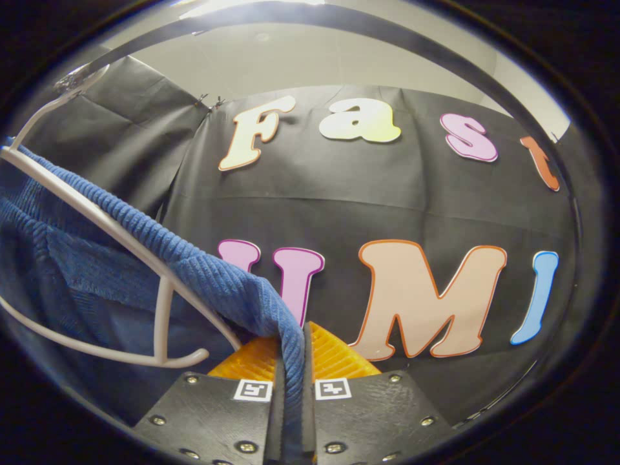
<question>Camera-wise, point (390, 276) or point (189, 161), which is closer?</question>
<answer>point (390, 276)</answer>
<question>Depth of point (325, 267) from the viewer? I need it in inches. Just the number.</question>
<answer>16.7</answer>
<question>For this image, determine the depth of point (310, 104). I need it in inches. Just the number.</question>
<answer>23.4</answer>
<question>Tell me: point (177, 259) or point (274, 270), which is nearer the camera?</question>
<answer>point (177, 259)</answer>
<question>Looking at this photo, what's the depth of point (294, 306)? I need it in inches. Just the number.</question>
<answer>16.6</answer>
